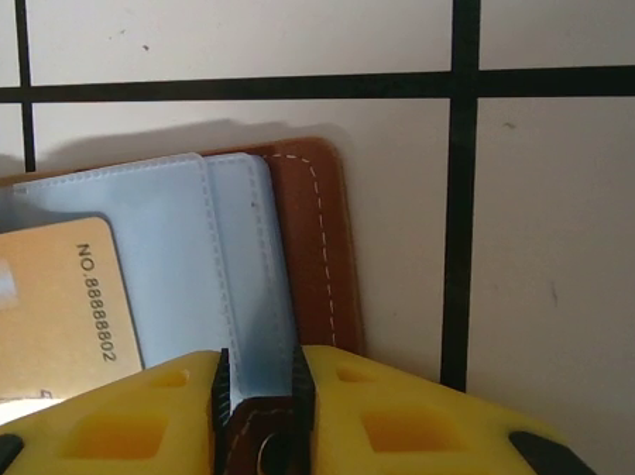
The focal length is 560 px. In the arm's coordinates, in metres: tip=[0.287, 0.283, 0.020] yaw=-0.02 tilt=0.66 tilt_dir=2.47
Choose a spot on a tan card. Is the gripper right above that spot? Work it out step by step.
Tan card: pixel (9, 324)
Where the gripper would land: (272, 371)
Error right in the picture ≈ -0.055 m
Error up in the picture ≈ 0.003 m
Picture right, in the arm's axes = (cos(yaw), sin(yaw)) = (cos(-0.02), sin(-0.02)) = (1.000, -0.020)
Picture up, in the arm's axes = (-sin(yaw), cos(yaw)) = (0.020, 1.000)
Move = error right · picture right + error up · picture up = -0.055 · (1.000, -0.020) + 0.003 · (0.020, 1.000) = (-0.055, 0.004) m
New position = tip + move = (0.287, 0.283) + (-0.055, 0.004) = (0.232, 0.287) m
Length of the move = √((-0.055)² + 0.004²) = 0.055 m
Lined up (within 0.02 m)? 0.055 ≥ 0.02, so no
